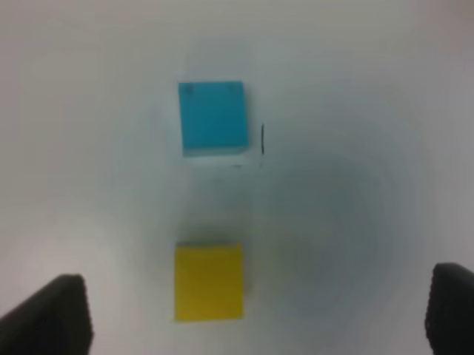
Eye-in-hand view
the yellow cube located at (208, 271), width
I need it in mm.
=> 39 millimetres
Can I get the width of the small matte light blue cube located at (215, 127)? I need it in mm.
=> 39 millimetres
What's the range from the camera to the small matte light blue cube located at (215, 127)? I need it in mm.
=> 266 millimetres
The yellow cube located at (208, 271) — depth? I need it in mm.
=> 259 millimetres
